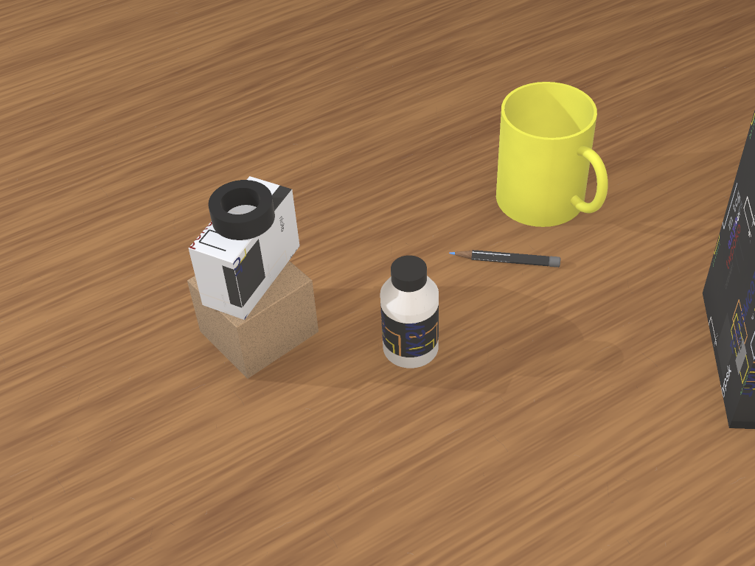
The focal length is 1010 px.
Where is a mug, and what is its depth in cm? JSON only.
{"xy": [548, 165], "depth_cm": 95.2}
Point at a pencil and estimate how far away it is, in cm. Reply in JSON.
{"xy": [510, 258], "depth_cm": 97.0}
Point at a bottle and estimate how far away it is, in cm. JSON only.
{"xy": [410, 314], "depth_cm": 84.3}
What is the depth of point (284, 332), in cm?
89.0
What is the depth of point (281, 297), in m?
0.863
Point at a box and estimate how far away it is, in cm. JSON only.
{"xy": [246, 261], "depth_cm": 81.7}
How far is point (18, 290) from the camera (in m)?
0.978
